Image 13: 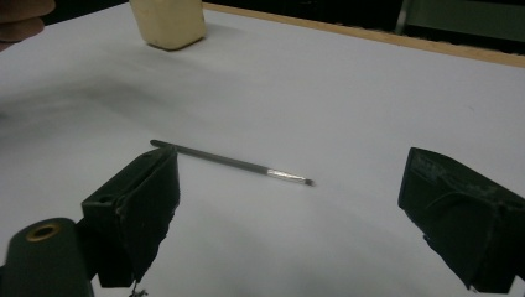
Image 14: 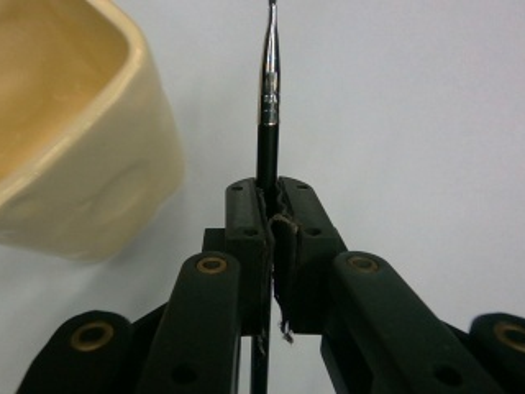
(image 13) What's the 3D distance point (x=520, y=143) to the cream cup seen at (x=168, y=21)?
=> Around 41.6 centimetres.
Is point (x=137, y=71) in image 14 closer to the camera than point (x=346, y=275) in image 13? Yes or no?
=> Yes.
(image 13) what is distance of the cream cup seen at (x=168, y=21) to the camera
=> Around 37.2 centimetres.
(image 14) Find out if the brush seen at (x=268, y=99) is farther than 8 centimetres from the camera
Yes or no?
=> Yes.
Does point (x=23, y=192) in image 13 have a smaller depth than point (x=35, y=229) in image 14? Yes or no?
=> No.
